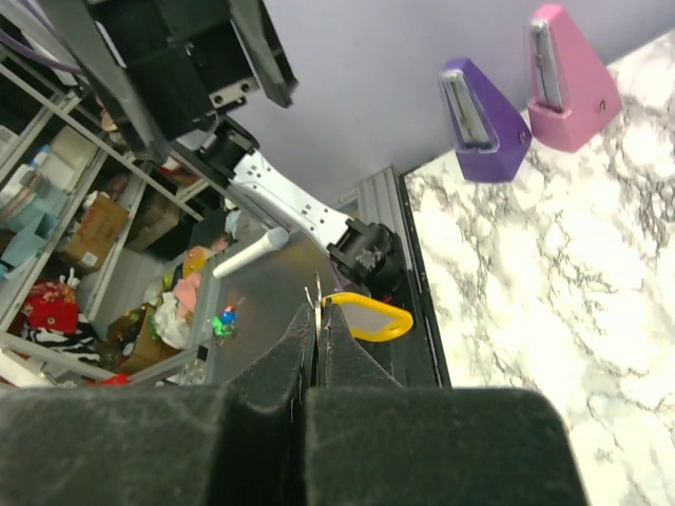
farther object (the spot at pixel column 145, row 350 | the spot at pixel column 152, row 237): the spot at pixel column 152, row 237
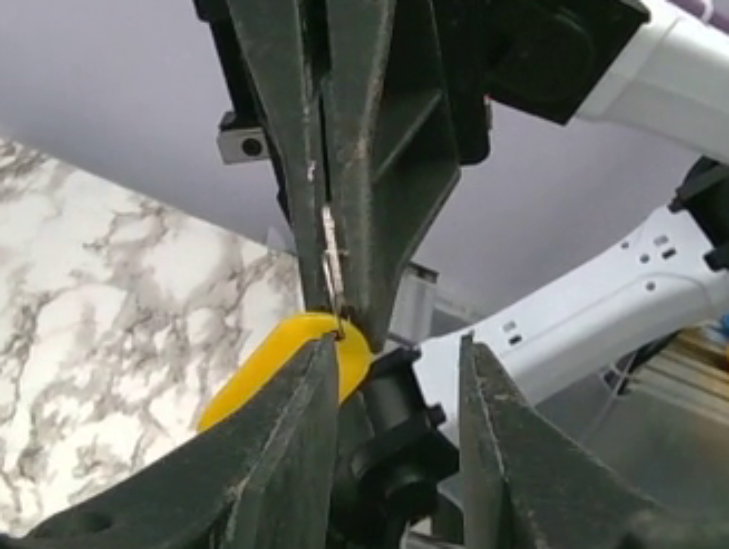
farther object (the spot at pixel column 125, row 61 | the spot at pixel column 725, row 297): the spot at pixel column 125, row 61
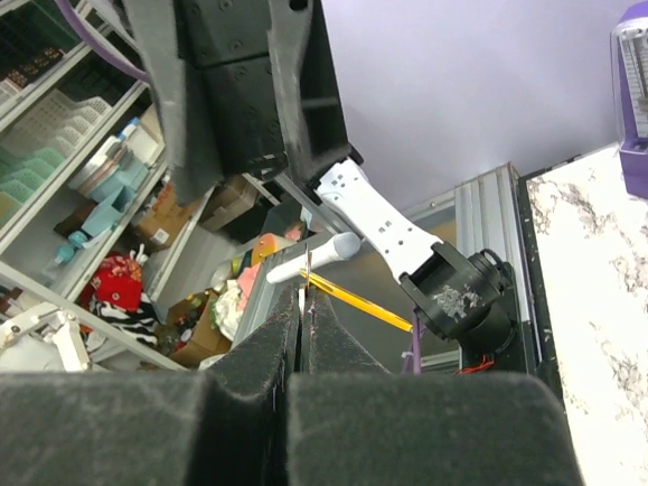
farther object (the spot at pixel column 609, row 485 | the spot at pixel column 233, row 245): the spot at pixel column 233, row 245
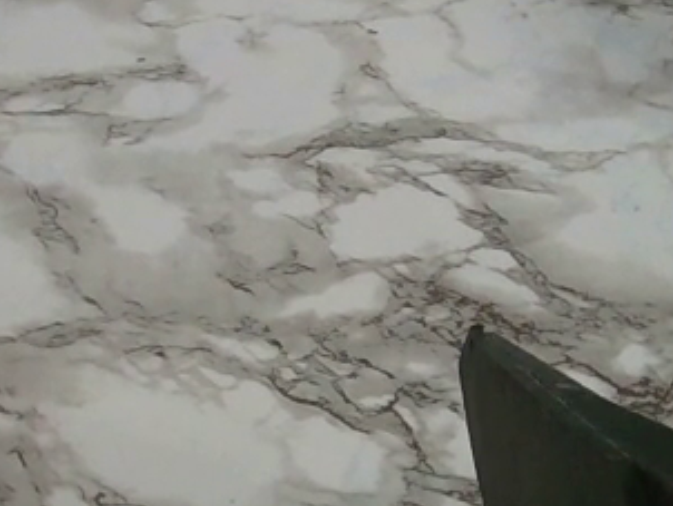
farther object (the spot at pixel column 466, row 161 | the spot at pixel column 551, row 487): the spot at pixel column 466, row 161
